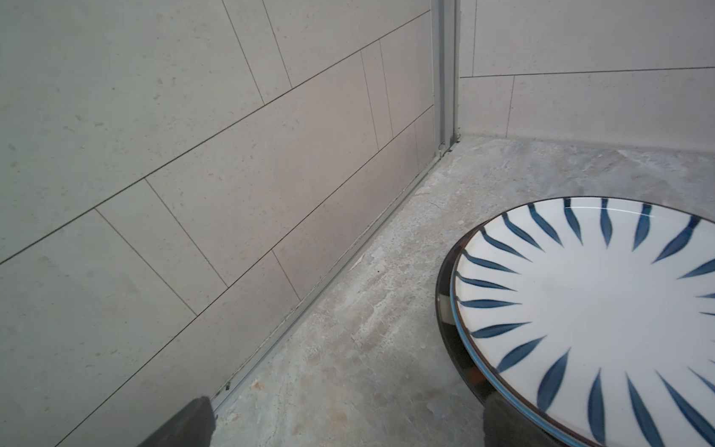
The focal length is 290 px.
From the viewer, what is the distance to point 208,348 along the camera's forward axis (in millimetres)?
267

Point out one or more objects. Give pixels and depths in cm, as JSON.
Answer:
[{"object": "striped plate", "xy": [614, 322], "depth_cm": 18.7}]

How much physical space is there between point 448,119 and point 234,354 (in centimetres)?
44.0

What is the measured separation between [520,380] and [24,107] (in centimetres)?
32.4

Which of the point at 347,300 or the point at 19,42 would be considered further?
the point at 347,300

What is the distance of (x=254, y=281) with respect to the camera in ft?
0.944

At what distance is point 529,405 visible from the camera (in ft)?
0.521

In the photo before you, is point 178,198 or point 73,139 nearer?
point 73,139

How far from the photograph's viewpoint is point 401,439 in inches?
7.39

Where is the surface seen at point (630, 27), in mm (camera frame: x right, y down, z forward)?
(322, -215, 367)

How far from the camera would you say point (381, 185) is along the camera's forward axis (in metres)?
0.389

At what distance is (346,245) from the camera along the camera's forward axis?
371mm

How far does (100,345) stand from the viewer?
204 mm

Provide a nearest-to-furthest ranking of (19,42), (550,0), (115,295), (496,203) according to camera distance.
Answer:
(19,42) < (115,295) < (496,203) < (550,0)

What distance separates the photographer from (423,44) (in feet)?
1.269

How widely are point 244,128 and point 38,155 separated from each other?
4.98 inches

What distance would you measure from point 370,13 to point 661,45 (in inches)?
13.41

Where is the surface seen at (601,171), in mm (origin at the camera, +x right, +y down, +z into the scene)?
(276, -54, 337)
